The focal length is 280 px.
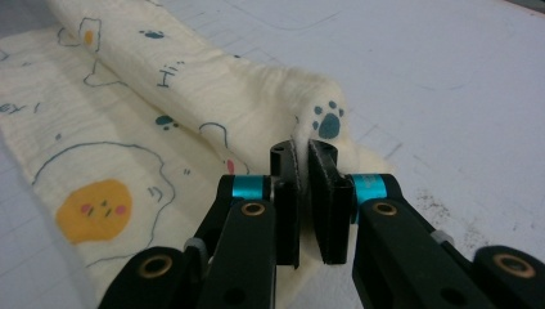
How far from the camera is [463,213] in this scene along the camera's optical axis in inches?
5.81

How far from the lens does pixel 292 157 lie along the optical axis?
0.305ft

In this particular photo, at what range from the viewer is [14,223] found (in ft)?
0.441

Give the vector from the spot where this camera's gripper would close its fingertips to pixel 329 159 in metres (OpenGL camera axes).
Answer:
(0.009, 0.005, 0.023)

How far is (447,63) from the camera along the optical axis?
23.0cm

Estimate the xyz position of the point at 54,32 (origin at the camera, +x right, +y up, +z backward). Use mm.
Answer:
(-185, 103, -235)

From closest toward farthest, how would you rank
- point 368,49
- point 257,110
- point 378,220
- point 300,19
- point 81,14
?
1. point 378,220
2. point 257,110
3. point 81,14
4. point 368,49
5. point 300,19

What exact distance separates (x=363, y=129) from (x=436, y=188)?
0.055 metres

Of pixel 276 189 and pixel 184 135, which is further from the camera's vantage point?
pixel 184 135

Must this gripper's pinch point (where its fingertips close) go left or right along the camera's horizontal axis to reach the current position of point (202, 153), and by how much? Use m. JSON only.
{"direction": "left", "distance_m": 0.050}

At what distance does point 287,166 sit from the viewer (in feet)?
0.290

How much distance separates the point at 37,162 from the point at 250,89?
0.126 metres

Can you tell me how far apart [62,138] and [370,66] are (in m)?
0.221

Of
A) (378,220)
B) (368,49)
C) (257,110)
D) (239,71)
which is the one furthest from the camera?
(368,49)

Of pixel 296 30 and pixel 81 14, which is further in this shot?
pixel 296 30

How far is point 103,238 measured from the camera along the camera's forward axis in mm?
131

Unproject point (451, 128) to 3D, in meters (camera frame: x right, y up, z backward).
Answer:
(0.120, 0.017, -0.185)

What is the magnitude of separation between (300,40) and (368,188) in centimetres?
19.6

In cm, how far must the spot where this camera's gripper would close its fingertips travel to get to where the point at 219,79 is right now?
7.9

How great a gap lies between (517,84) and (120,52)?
0.951 feet

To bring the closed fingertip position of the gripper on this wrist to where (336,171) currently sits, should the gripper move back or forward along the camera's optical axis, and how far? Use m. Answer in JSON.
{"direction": "back", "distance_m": 0.030}

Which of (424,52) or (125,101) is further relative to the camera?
(424,52)

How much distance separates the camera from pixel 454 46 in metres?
0.247

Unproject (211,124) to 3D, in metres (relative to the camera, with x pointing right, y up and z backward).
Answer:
(-0.030, 0.015, -0.137)

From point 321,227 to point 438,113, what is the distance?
0.159 m

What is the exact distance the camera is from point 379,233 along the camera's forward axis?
0.061 metres

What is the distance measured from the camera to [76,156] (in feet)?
0.523
